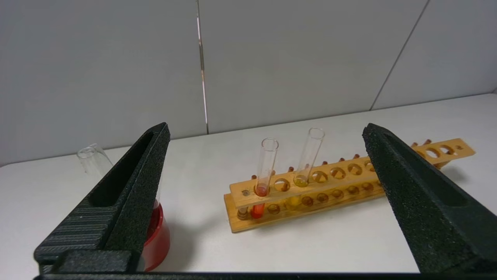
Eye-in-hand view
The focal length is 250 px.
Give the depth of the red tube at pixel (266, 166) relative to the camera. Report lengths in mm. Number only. 294
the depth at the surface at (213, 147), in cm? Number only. 51.3
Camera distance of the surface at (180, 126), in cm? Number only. 50.1
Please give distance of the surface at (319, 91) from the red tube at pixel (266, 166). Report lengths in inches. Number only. 11.9
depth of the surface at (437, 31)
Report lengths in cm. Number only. 49.7
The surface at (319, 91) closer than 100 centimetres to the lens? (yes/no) yes
